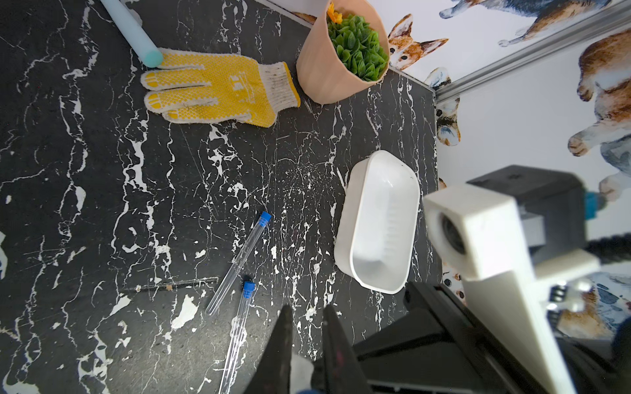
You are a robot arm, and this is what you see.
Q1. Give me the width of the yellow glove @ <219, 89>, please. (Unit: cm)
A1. 10.5

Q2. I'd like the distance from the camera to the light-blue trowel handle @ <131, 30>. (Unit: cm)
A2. 27.2

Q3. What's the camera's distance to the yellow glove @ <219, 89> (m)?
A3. 0.328

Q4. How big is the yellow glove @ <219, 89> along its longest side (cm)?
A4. 23.1

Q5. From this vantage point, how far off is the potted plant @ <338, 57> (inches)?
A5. 12.3

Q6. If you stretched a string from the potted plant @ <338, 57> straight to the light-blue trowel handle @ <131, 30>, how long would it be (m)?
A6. 0.263

